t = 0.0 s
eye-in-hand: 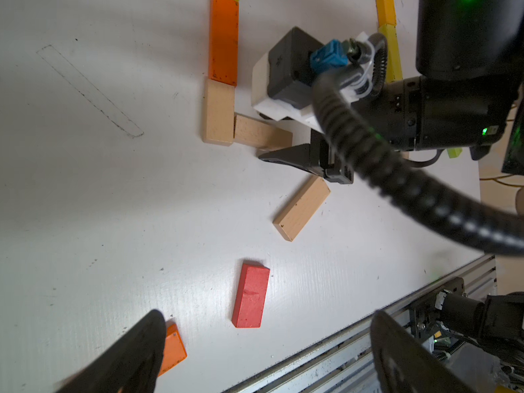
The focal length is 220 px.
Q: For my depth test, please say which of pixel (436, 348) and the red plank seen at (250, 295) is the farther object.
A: pixel (436, 348)
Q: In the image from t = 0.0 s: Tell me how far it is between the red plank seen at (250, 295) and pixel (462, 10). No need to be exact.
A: about 27 centimetres
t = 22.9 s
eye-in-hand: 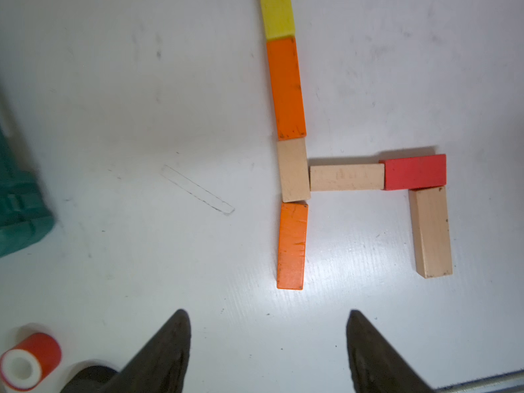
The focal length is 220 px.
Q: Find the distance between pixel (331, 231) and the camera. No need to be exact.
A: about 24 centimetres
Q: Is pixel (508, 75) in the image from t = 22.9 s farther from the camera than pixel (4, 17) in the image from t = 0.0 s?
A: yep
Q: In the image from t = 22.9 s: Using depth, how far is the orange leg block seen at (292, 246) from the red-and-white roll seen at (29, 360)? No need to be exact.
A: about 32 centimetres
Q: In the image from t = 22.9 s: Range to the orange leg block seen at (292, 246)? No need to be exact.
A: about 23 centimetres
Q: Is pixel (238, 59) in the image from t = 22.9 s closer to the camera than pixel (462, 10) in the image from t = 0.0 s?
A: nope
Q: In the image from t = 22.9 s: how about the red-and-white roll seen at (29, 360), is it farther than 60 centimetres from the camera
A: nope
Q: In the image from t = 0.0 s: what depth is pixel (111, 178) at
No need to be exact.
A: about 20 centimetres
